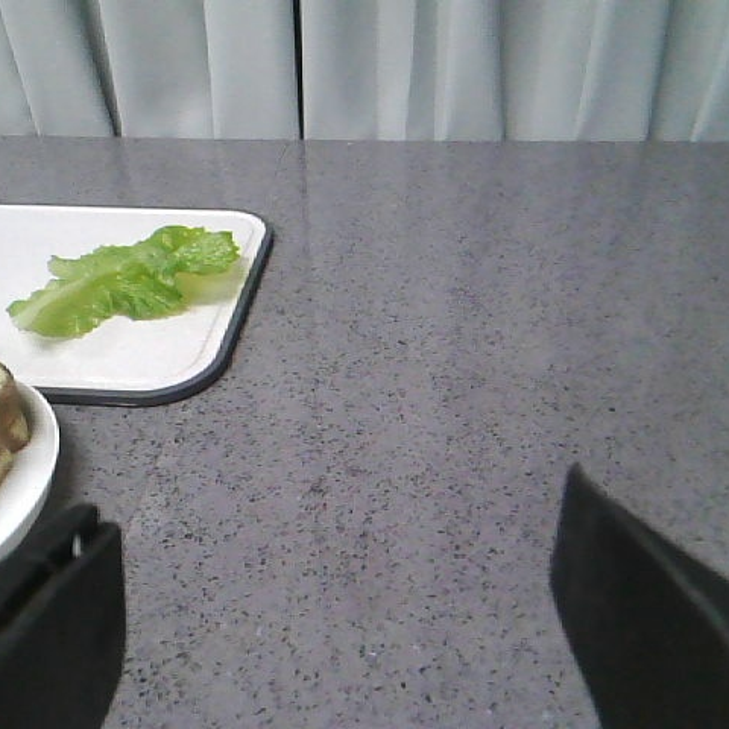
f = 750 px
closest to fingertips? the plate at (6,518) / the lettuce
The plate is closer.
